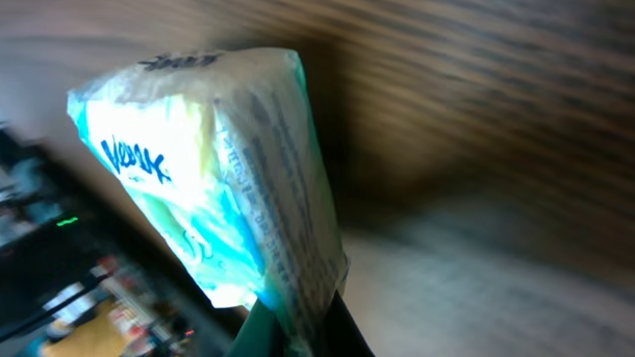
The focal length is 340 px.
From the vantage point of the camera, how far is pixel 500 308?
8.5 centimetres

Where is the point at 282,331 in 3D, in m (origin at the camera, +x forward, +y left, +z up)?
(0.072, 0.007, -0.033)

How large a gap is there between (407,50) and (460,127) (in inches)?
0.69

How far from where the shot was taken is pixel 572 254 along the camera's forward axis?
0.065 m

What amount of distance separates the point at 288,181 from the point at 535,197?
0.152 ft

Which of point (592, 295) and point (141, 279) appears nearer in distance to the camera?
point (592, 295)

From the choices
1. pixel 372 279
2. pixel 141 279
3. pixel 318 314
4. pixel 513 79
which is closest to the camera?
pixel 513 79

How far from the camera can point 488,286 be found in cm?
8.3

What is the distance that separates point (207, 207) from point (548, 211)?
0.063 m

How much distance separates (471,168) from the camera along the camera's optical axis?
2.67 inches

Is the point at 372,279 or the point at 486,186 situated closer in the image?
the point at 486,186

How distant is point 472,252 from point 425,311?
1.38 inches

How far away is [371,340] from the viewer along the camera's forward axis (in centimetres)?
14.2

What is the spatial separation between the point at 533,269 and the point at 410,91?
0.152ft

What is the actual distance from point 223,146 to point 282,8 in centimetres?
3.8

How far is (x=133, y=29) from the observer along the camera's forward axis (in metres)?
0.115

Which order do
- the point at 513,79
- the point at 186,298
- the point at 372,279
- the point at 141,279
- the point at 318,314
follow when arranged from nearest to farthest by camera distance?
the point at 513,79
the point at 318,314
the point at 372,279
the point at 186,298
the point at 141,279

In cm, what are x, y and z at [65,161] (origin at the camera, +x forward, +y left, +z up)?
(34.8, 26.7, 1.8)

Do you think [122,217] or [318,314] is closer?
[318,314]

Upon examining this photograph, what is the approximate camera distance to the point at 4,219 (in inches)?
12.48

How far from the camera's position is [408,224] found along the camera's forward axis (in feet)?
0.288

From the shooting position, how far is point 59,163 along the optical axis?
1.180ft

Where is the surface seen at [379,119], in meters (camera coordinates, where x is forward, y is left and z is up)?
(0.074, -0.014, 0.013)
